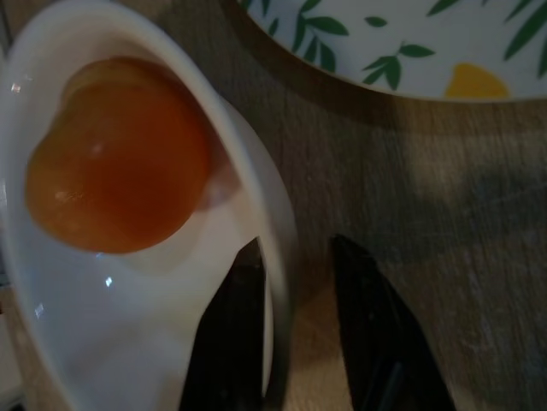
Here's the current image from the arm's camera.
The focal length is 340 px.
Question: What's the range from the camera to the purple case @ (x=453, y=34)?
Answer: purple case not found

Question: Point to the orange, then give the depth in inches.
Answer: (x=120, y=155), 4 in

